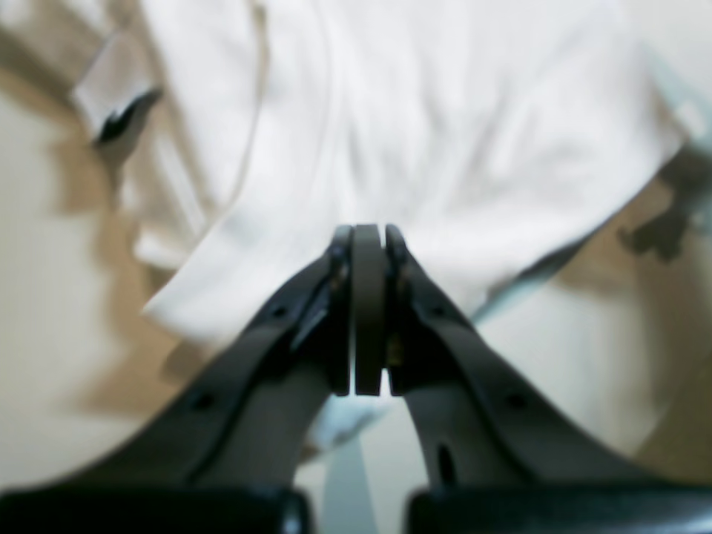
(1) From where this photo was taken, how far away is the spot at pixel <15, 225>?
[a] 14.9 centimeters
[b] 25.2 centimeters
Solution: [a] 14.9 centimeters
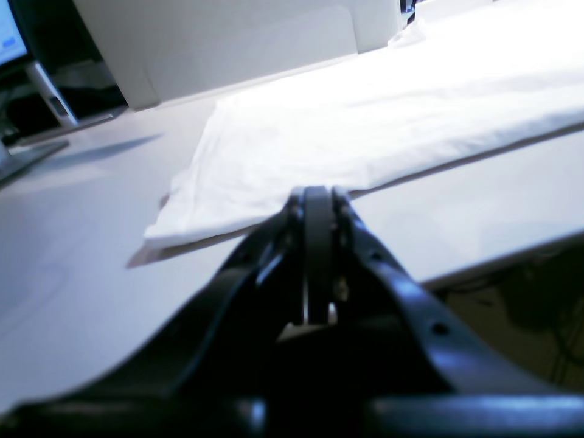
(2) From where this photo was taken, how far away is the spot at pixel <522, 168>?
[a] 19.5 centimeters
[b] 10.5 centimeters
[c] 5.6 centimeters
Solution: [a] 19.5 centimeters
